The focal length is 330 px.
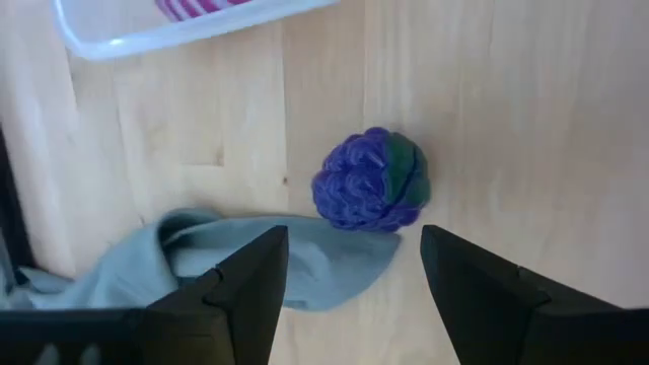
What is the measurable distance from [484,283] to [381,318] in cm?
14.4

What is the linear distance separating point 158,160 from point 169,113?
38 mm

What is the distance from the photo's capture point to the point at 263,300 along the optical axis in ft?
0.255

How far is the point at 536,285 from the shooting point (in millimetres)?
65

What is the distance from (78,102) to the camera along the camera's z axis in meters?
0.258

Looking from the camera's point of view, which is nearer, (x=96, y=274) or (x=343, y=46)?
(x=343, y=46)

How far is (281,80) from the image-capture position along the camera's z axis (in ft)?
0.623

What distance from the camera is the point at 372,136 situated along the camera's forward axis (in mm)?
144

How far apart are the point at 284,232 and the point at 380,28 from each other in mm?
120

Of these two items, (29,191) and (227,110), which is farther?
(29,191)

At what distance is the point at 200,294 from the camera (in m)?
0.062

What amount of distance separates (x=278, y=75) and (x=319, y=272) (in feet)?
0.374

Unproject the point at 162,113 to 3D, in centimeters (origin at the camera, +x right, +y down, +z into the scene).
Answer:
(-11.5, -5.1, 22.9)

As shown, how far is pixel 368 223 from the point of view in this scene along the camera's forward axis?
14.5 cm

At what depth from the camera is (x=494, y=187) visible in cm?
16.1

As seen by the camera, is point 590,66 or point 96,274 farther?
point 96,274

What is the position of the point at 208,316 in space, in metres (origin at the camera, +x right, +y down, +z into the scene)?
(-0.019, 0.021, 0.052)

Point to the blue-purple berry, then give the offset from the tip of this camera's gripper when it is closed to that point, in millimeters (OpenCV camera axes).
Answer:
(372, 193), offset (9, -16, 27)
